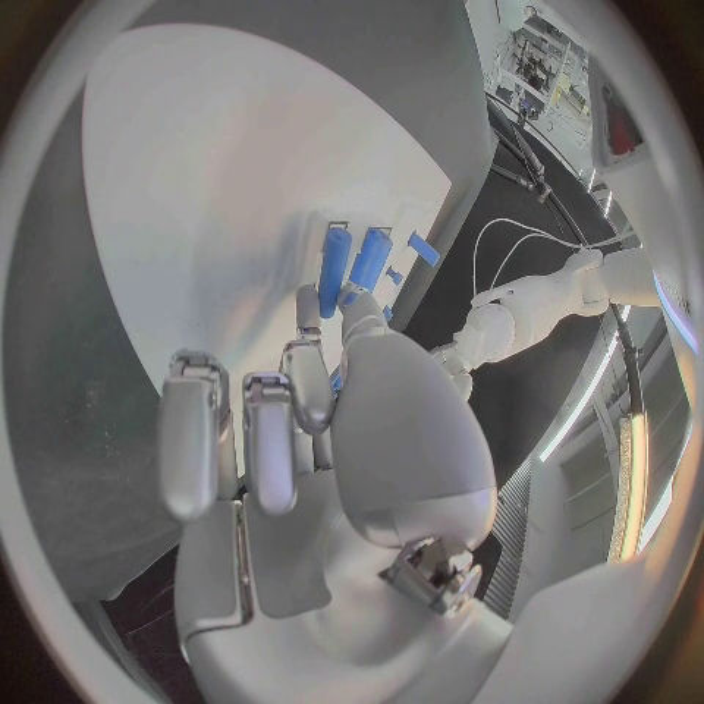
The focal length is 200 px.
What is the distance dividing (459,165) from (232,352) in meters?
0.38

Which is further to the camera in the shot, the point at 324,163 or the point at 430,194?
the point at 430,194

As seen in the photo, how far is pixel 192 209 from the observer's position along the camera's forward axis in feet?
0.19

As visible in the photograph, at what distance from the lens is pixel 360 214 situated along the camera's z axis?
0.468ft

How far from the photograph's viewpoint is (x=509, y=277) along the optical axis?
20.52 inches

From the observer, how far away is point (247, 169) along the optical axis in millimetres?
65

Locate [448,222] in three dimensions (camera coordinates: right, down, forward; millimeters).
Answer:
(233, -234, 376)

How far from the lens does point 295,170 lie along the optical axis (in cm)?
8.3

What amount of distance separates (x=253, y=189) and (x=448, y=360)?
1.338ft

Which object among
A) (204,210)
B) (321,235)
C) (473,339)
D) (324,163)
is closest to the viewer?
(204,210)

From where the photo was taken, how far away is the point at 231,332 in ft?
0.37

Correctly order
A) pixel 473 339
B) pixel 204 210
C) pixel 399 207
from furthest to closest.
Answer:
pixel 473 339
pixel 399 207
pixel 204 210

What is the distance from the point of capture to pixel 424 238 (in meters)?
0.30

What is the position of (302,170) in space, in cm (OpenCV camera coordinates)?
(-2.2, -7.6, 8.6)

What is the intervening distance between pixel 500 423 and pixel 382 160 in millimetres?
916

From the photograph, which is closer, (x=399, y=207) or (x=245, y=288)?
(x=245, y=288)

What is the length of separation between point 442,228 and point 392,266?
8.60 inches

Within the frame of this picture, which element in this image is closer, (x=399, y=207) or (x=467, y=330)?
(x=399, y=207)

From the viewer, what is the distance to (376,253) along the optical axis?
141mm

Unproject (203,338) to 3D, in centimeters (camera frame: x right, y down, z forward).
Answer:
(-8.2, -0.6, 9.6)

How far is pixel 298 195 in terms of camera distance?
9.4cm

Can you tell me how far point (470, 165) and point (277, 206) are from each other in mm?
400

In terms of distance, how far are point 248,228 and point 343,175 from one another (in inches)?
2.62
